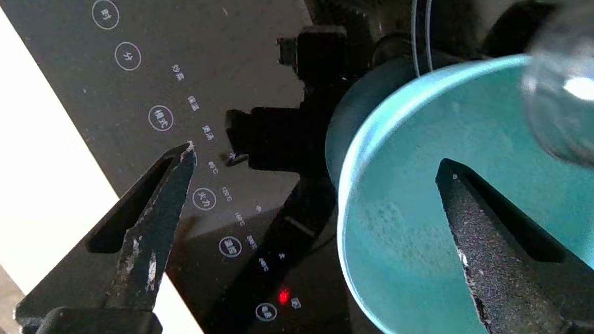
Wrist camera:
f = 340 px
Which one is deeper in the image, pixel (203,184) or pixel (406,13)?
pixel (203,184)
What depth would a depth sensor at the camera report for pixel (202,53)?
around 152 mm
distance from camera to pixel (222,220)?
around 180 mm
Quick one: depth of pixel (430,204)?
around 168 mm
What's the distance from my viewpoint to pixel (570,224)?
around 153 mm
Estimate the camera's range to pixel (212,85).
around 157 mm
